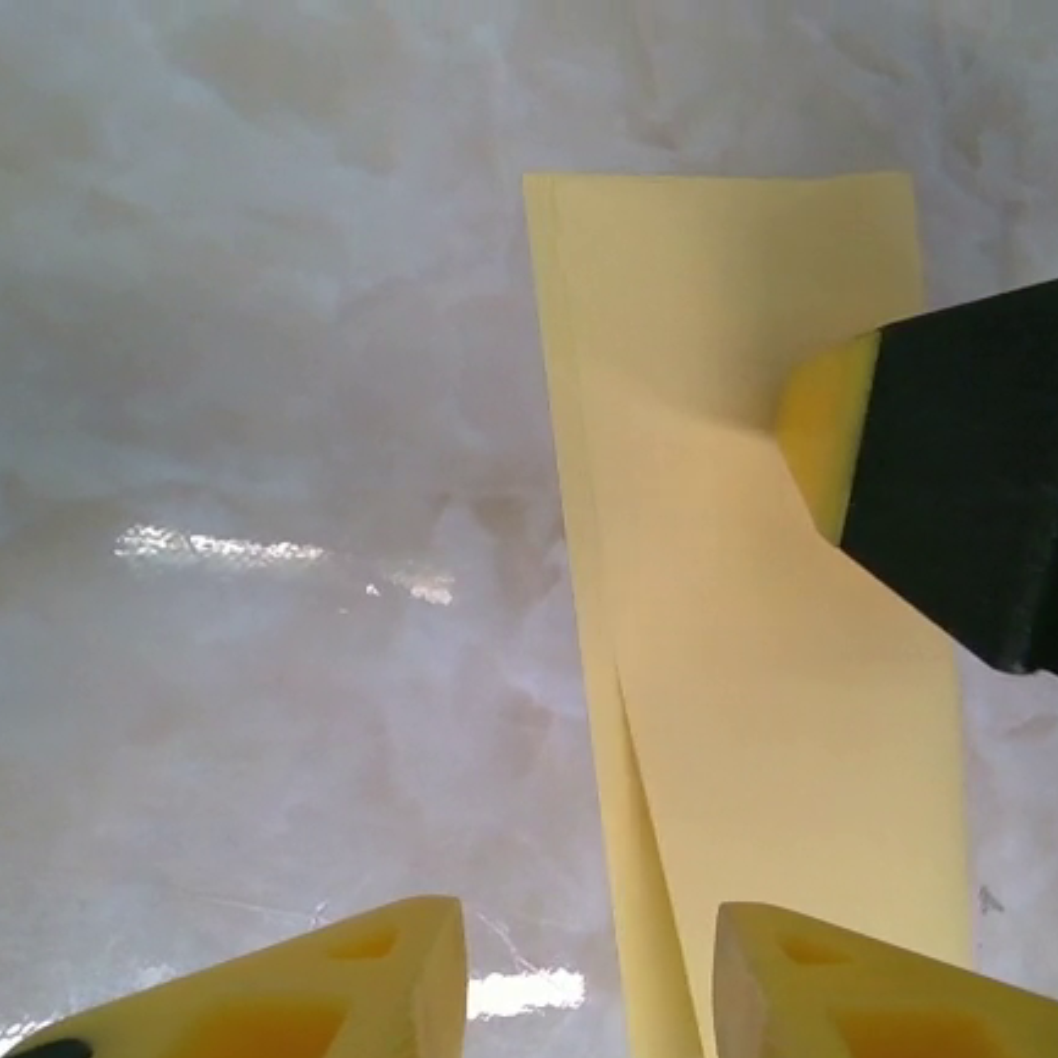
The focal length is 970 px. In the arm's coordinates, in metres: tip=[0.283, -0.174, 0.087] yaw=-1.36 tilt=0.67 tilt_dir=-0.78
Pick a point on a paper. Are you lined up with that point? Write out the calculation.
Paper: pixel (773, 697)
Spot straight below the gripper: (335, 761)
Gap right in the picture: about 0.093 m
Gap up in the picture: about 0.001 m
Picture right, in the arm's axes = (cos(yaw), sin(yaw)) = (cos(-1.36), sin(-1.36)) = (0.209, -0.978)
Picture up, in the arm's axes = (-sin(yaw), cos(yaw)) = (0.978, 0.209)
Move = gap right * picture right + gap up * picture up = 0.093 * (0.209, -0.978) + 0.001 * (0.978, 0.209) = (0.020, -0.091) m
Goal = tip + move = (0.283, -0.174) + (0.020, -0.091) = (0.303, -0.265) m
Length of the move = sqrt(0.020^2 + (-0.091)^2) = 0.093 m
Lined up (within 0.02 m)? 0.093 >= 0.02, so no
